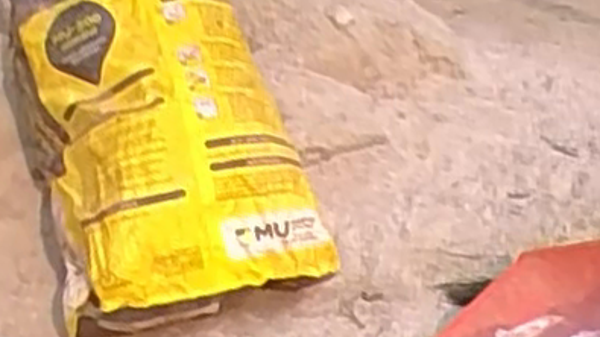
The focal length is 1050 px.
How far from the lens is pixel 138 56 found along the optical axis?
4.834 ft

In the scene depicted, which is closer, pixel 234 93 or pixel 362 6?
pixel 234 93

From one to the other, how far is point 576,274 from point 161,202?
1.731 ft

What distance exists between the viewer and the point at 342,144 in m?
1.79

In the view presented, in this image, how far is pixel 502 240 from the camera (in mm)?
1486

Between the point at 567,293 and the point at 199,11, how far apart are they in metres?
0.65

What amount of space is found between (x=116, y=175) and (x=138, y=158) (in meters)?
0.04

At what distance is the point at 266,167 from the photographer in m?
1.39

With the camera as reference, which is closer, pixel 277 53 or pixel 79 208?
pixel 79 208

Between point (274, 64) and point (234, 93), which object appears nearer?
point (234, 93)

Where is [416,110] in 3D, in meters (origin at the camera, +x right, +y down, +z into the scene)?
(0.213, -0.107, 1.902)

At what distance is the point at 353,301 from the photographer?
1423 mm

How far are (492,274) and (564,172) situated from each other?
330 millimetres

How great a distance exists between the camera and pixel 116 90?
1.46 m

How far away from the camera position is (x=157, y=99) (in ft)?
4.66

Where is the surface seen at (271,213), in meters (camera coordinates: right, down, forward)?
(-0.037, 0.059, 1.373)

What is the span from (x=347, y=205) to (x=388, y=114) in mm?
274

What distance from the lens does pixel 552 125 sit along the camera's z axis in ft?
5.96

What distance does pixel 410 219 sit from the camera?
1.60m

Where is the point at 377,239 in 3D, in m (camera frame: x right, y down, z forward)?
(0.116, 0.106, 1.563)

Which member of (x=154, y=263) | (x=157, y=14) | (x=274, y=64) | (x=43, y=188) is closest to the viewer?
(x=154, y=263)

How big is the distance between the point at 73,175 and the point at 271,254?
0.29 metres

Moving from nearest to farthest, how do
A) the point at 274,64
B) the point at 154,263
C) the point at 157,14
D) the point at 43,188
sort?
the point at 154,263 → the point at 157,14 → the point at 43,188 → the point at 274,64
